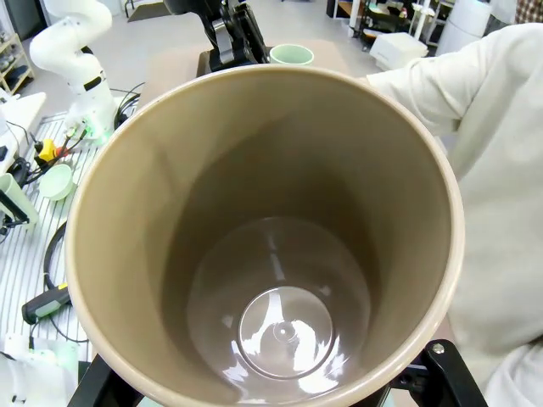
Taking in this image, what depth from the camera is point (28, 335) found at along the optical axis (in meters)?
0.515

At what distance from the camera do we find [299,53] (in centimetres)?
59.0

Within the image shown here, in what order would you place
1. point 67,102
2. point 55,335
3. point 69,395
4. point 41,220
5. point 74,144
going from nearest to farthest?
point 69,395 → point 55,335 → point 41,220 → point 74,144 → point 67,102

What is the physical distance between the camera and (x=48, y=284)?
58.4 centimetres

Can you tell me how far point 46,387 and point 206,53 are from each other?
3.077ft

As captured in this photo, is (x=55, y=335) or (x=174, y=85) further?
(x=174, y=85)

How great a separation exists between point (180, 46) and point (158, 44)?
10.28 inches

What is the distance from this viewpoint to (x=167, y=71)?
31.54 inches

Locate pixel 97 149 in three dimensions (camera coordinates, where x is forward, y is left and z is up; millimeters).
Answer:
(822, 546, 186)

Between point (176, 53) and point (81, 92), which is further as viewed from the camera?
point (176, 53)

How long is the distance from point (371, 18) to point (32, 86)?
3.450 meters

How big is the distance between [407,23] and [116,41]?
3.035 m

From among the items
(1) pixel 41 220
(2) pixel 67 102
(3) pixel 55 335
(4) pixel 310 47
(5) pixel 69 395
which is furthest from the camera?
(2) pixel 67 102

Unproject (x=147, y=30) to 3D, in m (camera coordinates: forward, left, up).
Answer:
(2.787, 1.415, 1.978)

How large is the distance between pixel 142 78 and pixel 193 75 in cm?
185.2

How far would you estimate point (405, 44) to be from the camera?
7.147 feet

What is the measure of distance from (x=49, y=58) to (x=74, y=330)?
0.653 m

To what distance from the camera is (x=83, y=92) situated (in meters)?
0.716

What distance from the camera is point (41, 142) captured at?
28.52 inches

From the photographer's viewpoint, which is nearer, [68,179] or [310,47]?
[68,179]

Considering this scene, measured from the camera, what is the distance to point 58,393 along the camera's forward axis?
42.5 cm

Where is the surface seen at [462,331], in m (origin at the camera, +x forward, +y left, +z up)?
(0.400, -0.297, -0.192)

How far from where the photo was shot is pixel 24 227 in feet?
2.189
